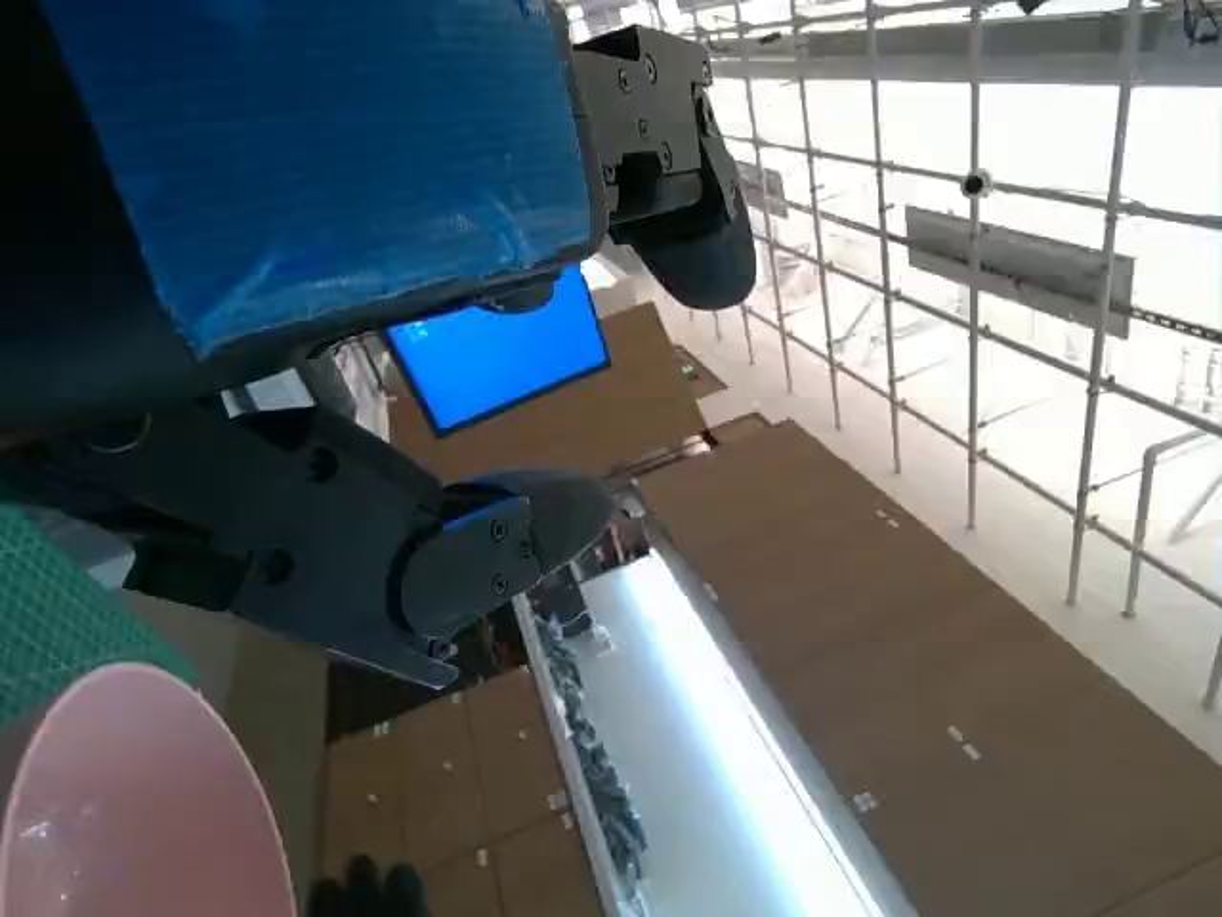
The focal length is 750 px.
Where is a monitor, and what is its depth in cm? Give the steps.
Location: (472, 362)
Endpoints: (411, 384), (593, 307)
Size in pixels = √((593 - 411)² + (384 - 307)²) = 198 px
Physical size ≈ 36.3 cm
Distance from the camera = focal length · physical size / size in pixels = 750 · 36.3 / 198 = 137.5 cm
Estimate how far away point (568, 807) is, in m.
2.34
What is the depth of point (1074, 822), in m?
2.00
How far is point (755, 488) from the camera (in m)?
3.63
